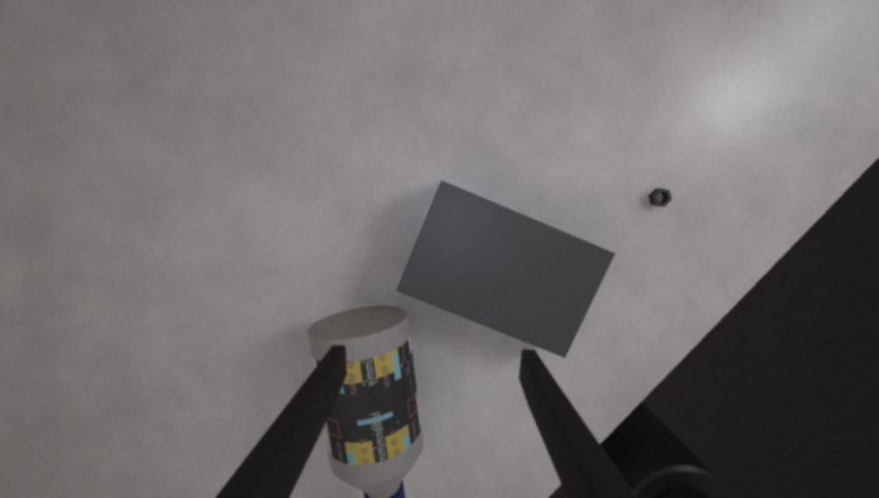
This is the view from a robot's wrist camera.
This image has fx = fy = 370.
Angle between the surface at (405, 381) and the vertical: 28°
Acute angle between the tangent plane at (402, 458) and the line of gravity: 49°
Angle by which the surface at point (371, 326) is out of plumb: 0°
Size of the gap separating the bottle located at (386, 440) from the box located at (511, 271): 1.4 centimetres
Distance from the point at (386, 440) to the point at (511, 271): 13.8 centimetres
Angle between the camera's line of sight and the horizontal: 82°
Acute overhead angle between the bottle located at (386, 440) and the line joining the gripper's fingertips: 82°
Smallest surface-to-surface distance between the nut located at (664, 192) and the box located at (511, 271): 5.3 centimetres
